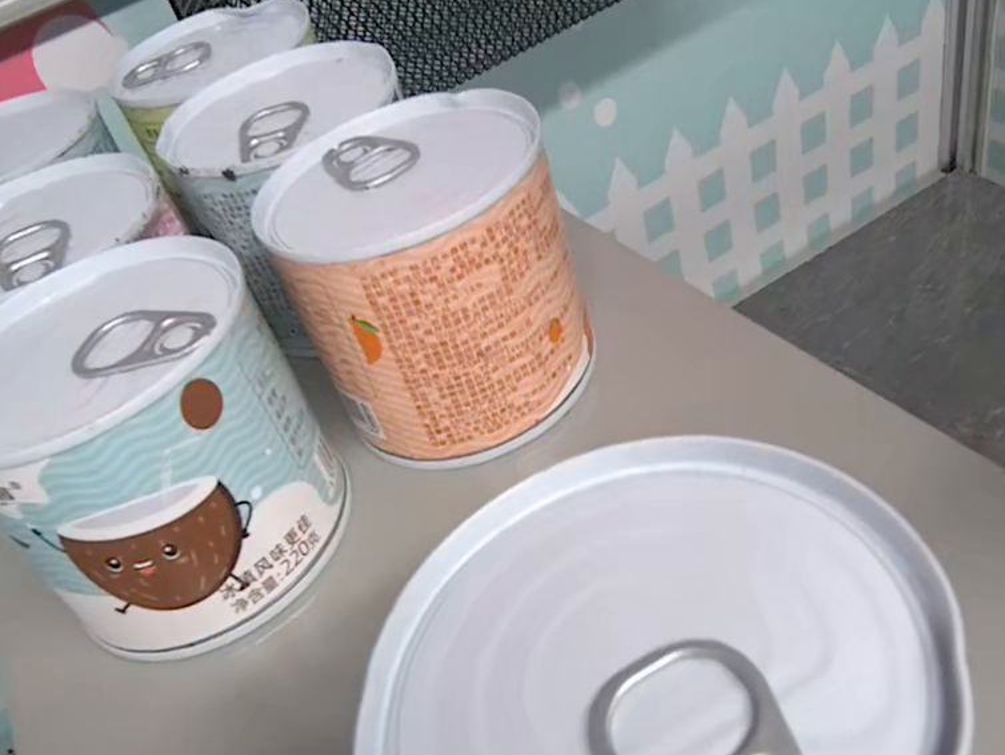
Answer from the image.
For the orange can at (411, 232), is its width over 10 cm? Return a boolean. False
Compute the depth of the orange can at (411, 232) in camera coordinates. The camera is 0.198 m from the orange can at (411, 232).
